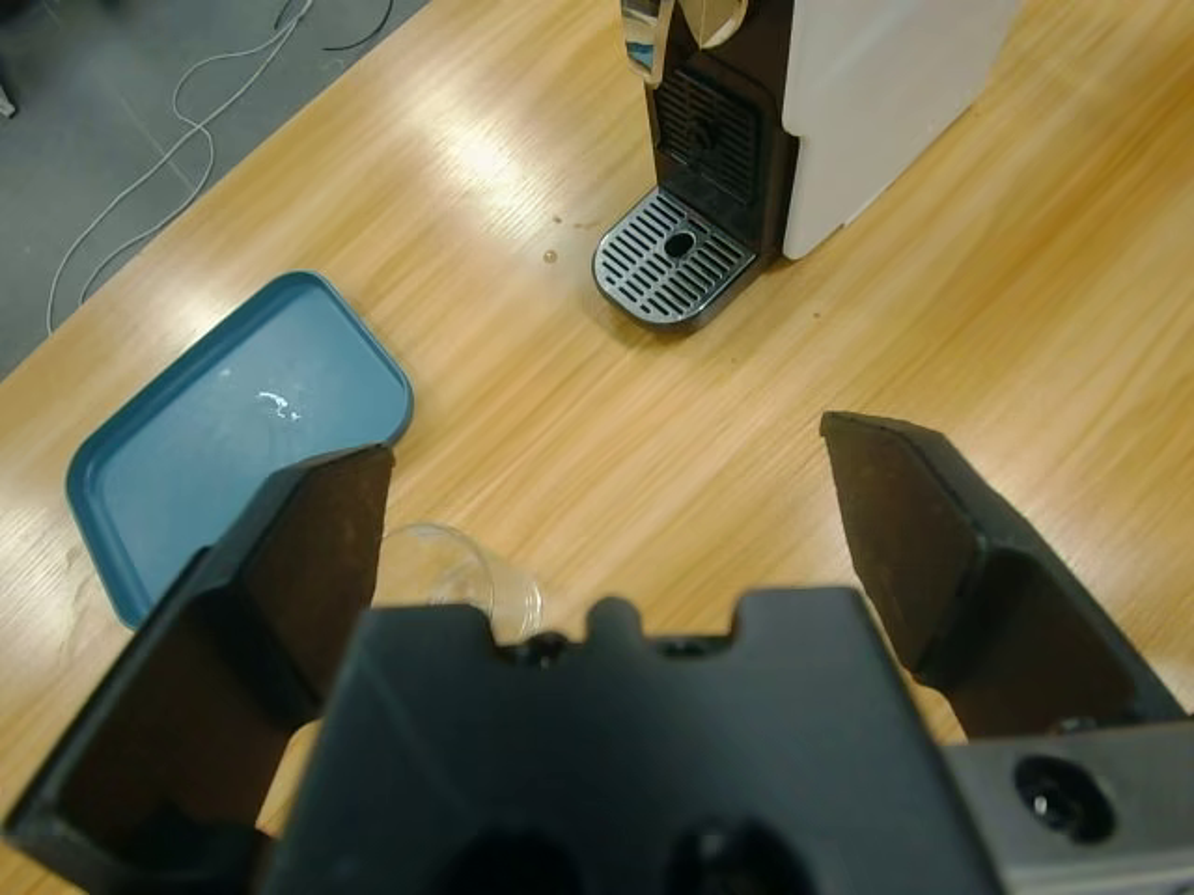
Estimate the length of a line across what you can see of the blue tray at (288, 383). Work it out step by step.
Real size: about 24.3 cm
Opposite edges: (84, 538), (370, 335)
Size in the image = sqrt((370 - 84)^2 + (538 - 335)^2) = 351 px
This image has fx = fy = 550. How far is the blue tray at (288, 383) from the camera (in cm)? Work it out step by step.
Depth = focal length * real size / size in the image = 550 * 24.3 / 351 = 38.1 cm
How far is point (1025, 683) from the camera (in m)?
0.072
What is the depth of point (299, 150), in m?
0.452
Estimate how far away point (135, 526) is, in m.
0.381
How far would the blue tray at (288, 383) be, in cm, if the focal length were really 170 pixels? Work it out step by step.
Depth = focal length * real size / size in the image = 170 * 24.3 / 351 = 11.8 cm
